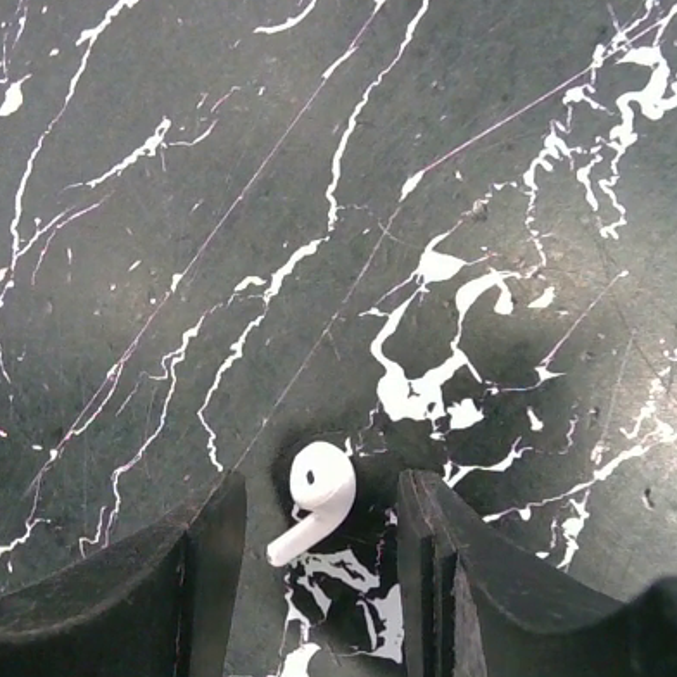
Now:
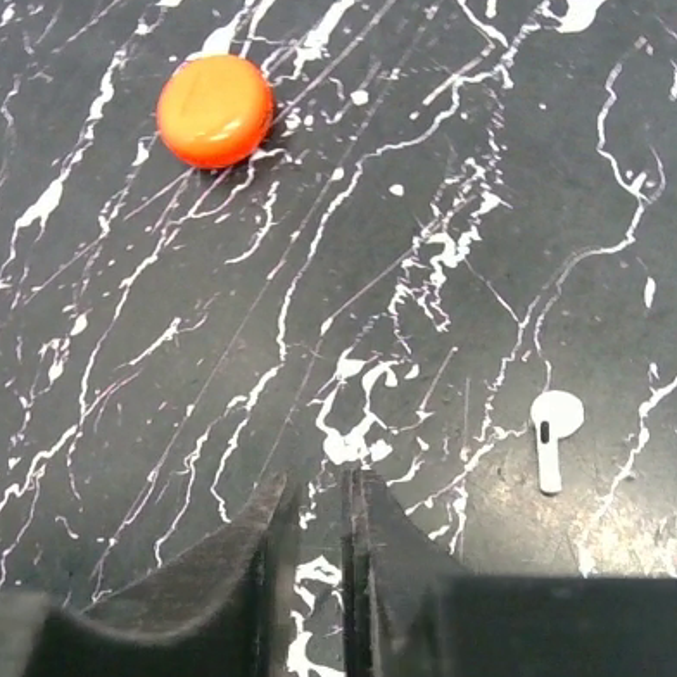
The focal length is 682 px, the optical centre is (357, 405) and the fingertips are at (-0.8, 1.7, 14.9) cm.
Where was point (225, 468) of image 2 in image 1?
[221, 386]
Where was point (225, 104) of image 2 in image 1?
out of view
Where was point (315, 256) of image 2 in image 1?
[410, 48]
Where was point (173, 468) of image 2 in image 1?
[145, 368]
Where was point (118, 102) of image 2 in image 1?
out of view
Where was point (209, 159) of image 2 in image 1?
out of view
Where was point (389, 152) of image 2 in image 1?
out of view
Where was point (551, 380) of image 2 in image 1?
out of view
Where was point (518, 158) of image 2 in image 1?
out of view
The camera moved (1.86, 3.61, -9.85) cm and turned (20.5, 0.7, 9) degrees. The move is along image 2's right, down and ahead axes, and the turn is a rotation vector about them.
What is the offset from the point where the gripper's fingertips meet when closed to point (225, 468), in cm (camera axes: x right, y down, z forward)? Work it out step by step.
Same point in image 1: (221, 386)
Lens distortion: small
Without the rotation = (221, 386) rotated by (-20.5, -0.7, -9) degrees = (222, 662)
Parallax in y = 662 - 468 = 194 px
Pixels from centre = 662 - 405 = 257 px
Depth = (focal length × move down - pixels from centre × move ahead) / parallax = (682 × 3.61 - 257 × (-9.85)) / 194 = (2462.02 - (-2531.45)) / 194 = 4993.47 / 194 = 25.7 cm
Right of the camera = (x - centre x) × depth / focal length = (225 - 357) × 25.7 / 682 = -5.0 cm
Down from the camera = (y - centre y) × depth / focal length = (468 - 405) × 25.7 / 682 = 2.4 cm
From the fingertips = (right, down, depth) - fingertips = (-5.0, 2.4, 25.7) - (-0.8, 1.7, 14.9) = (-4.2, 0.7, 10.8) cm
Between the fingers? no
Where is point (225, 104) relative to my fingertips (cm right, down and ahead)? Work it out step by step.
Same point in image 1: out of view, so can't triangulate
Estimated depth ≈ 27.5 cm
Right of the camera = (x - centre x) × depth / focal length = (225 - 357) × 27.5 / 682 = -5.3 cm
Down from the camera = (y - centre y) × depth / focal length = (104 - 405) × 27.5 / 682 = -12.1 cm
From the fingertips = (right, down, depth) - fingertips = (-5.3, -12.1, 27.5) - (-0.8, 1.7, 14.9) = (-4.5, -13.8, 12.6) cm
Between the fingers? no
